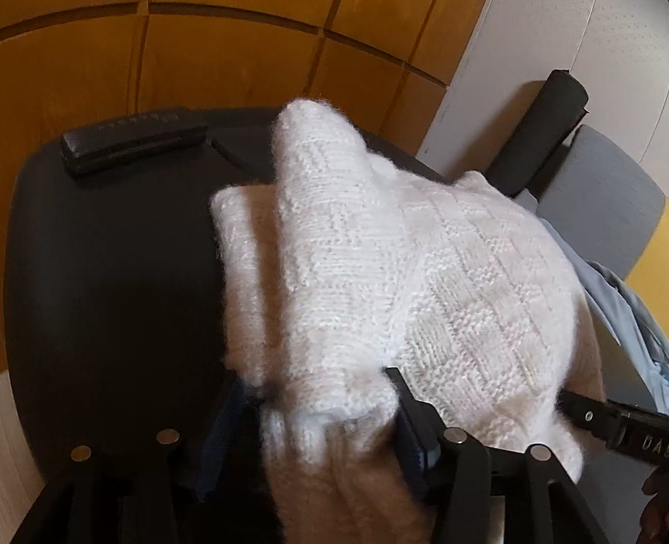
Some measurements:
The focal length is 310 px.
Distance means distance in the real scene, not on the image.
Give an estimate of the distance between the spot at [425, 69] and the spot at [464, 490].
1152 mm.
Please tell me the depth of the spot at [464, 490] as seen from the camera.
52 mm.
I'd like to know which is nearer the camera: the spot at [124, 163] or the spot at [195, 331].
The spot at [195, 331].
